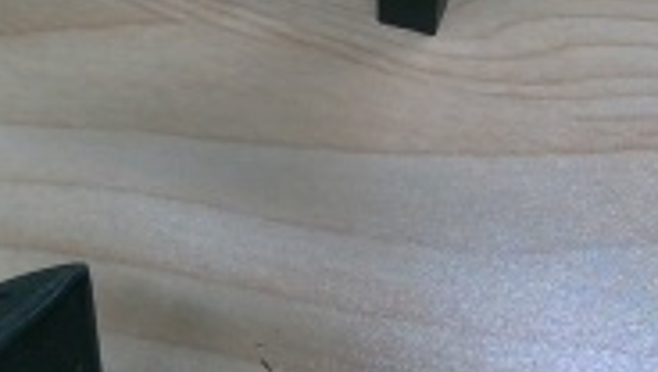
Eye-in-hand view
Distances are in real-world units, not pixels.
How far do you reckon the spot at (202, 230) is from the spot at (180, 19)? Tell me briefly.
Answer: I get 25 millimeters.
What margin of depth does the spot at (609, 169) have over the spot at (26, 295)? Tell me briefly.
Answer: Something like 22 millimeters.
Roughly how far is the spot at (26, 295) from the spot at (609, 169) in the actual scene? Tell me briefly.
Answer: 49 millimeters or so.
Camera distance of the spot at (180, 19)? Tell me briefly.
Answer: Roughly 80 millimeters.
